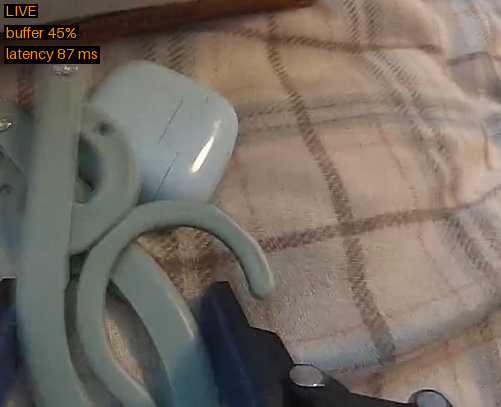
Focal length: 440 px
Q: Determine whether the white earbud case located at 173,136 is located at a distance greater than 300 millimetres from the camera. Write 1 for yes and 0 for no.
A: 0
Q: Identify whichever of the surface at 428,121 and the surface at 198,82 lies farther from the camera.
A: The surface at 428,121
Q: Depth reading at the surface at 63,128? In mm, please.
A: About 106 millimetres
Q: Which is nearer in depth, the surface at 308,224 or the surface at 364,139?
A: The surface at 308,224
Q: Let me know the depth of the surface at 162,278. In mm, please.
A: About 107 millimetres
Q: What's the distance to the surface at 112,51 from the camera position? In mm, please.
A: About 140 millimetres
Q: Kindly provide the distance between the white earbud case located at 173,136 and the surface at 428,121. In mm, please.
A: About 109 millimetres
